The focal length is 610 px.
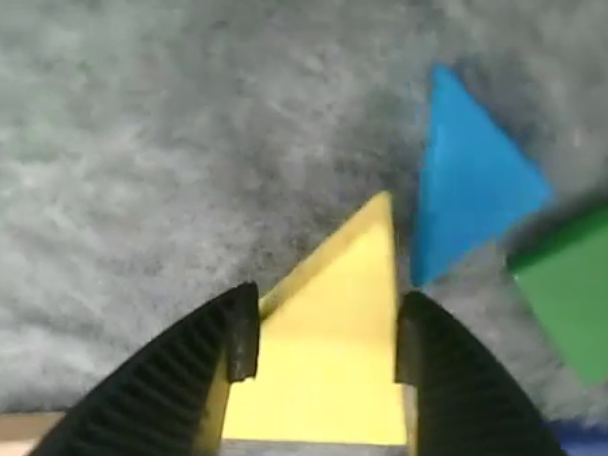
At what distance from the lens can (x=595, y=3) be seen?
0.104 m

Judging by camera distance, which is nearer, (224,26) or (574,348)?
(224,26)

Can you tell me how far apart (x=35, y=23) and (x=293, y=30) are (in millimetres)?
44

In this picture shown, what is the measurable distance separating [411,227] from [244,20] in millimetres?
55

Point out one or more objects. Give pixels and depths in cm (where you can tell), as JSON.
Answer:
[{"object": "yellow triangle", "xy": [335, 366]}, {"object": "blue triangle", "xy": [472, 180], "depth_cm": 11.5}]

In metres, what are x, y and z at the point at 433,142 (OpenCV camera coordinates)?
(0.024, -0.016, 0.113)

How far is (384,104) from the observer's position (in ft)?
0.374

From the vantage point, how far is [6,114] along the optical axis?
0.114m

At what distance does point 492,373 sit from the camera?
0.101 metres

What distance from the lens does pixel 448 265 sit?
4.94 inches

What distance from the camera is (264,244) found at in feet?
0.434

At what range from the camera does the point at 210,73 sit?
11.0cm

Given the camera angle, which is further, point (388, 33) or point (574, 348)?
point (574, 348)

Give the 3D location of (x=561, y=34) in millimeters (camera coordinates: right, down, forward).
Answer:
(46, -34, 107)

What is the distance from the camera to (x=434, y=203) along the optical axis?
0.387 feet

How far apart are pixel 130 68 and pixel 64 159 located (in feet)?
0.080

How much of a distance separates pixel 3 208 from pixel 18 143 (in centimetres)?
1.6
